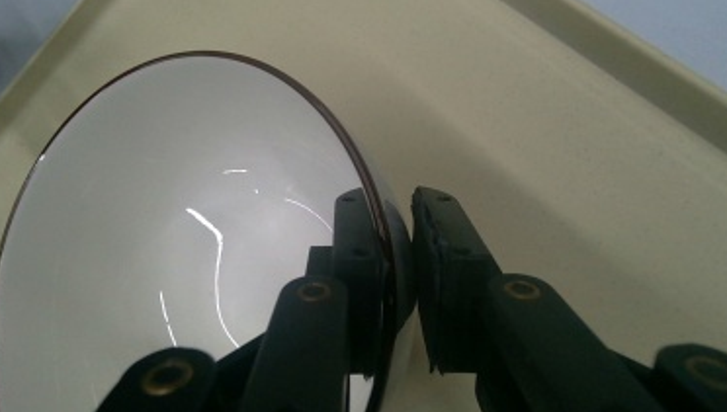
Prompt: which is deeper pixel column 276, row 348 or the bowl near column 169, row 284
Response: The bowl near column 169, row 284.

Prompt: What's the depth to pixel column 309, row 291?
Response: 2.6 in.

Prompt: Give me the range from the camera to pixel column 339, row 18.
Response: 7.0 in.

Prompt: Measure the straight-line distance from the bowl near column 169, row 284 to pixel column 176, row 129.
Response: 2.0 in.

